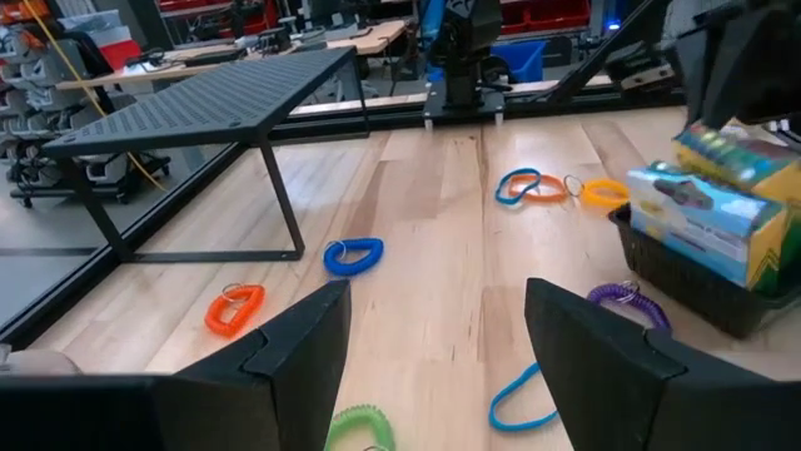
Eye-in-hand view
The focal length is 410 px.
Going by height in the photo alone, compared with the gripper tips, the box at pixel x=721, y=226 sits higher.
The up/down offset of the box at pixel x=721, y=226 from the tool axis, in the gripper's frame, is 22 mm down.
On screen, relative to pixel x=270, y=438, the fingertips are higher.
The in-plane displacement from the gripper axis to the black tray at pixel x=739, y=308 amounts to 185 mm to the right and 68 mm down.
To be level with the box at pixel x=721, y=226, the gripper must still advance 122 mm.
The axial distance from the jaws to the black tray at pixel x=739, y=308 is 108 mm.
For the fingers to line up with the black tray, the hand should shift 185 mm to the right.
